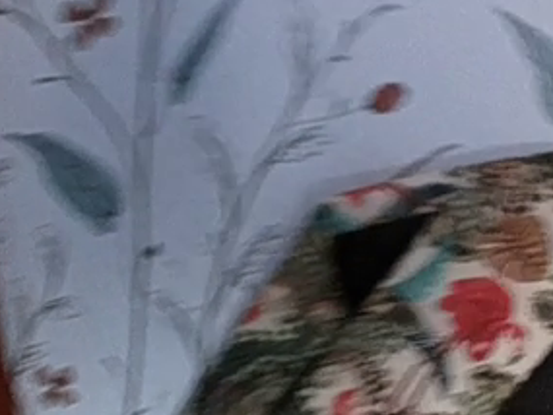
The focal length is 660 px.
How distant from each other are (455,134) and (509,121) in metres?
0.011

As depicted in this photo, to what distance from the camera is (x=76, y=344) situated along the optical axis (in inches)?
5.82

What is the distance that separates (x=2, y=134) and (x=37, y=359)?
55 mm

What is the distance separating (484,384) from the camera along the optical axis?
121 millimetres

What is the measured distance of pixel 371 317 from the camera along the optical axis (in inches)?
4.94

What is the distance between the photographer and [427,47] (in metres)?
0.128

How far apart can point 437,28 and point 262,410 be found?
86mm

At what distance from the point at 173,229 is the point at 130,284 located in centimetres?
1.6

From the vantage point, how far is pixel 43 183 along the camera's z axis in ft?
0.483

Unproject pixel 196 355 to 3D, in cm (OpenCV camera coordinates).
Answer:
(-1.7, 3.2, 14.2)

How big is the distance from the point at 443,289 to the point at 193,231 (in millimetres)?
54

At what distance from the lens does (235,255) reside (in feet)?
0.455

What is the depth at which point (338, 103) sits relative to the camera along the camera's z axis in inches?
5.21

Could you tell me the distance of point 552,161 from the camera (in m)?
0.122

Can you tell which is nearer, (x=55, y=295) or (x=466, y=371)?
(x=466, y=371)

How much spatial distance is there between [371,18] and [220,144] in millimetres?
41

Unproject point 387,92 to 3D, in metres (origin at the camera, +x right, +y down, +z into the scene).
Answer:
(0.022, -0.023, 0.130)

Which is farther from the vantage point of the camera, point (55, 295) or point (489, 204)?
point (55, 295)

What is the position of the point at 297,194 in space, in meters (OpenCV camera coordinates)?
(0.004, -0.003, 0.135)

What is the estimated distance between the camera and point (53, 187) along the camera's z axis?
0.481 ft

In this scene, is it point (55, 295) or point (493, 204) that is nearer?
point (493, 204)
